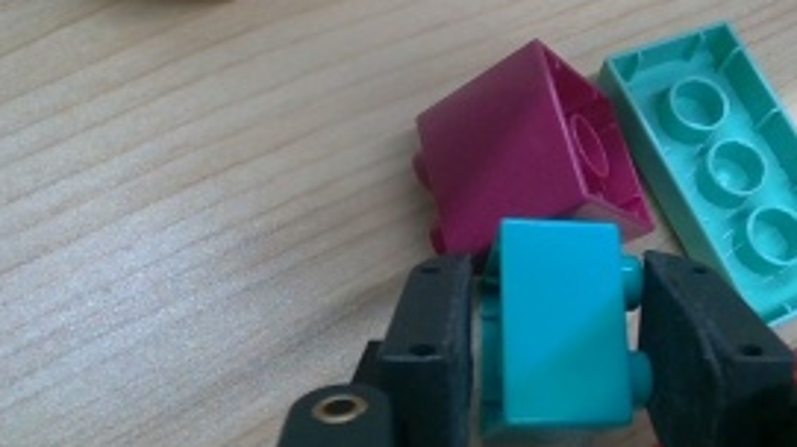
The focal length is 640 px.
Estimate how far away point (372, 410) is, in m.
0.070
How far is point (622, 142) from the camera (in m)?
0.126
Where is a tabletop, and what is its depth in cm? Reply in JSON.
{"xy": [104, 213], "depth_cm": 12.2}
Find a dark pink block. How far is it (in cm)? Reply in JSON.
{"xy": [519, 151], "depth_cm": 10.9}
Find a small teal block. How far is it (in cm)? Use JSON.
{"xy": [554, 327], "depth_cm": 8.7}
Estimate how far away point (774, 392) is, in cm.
7.1
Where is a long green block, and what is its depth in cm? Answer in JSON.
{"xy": [736, 169], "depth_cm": 13.5}
